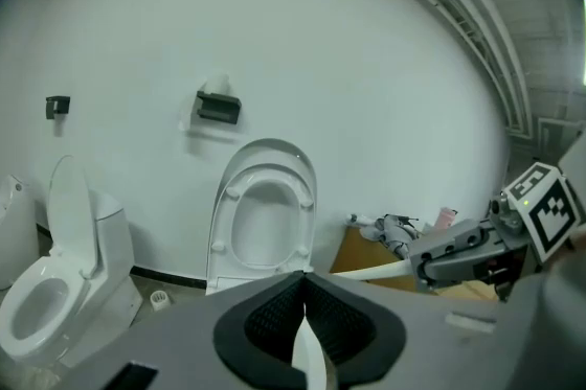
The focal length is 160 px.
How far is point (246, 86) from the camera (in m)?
0.609
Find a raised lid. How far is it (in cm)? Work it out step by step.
Pixel: (265, 216)
Edge pixels: (213, 214), (314, 221)
Apparent span = √((314 - 213)² + (221 - 214)²) = 101 px
Actual span ≈ 34.7 cm
Distance from the camera = focal length × actual span / apparent span = 160 × 34.7 / 101 = 55.0 cm
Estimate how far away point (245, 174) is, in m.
0.472
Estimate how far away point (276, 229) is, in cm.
59.5
